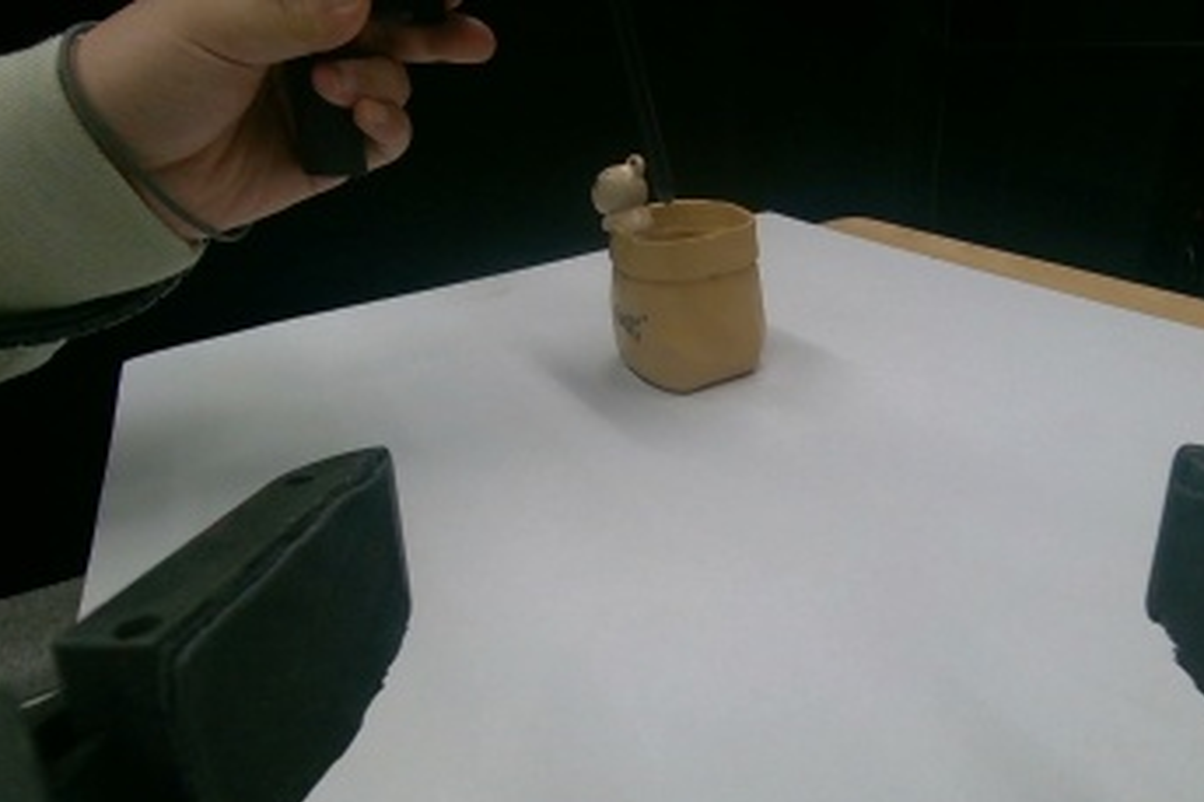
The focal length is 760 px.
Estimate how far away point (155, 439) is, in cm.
37.1
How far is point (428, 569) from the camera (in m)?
0.268
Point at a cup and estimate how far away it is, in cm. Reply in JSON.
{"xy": [684, 295], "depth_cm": 35.2}
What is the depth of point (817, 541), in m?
0.266
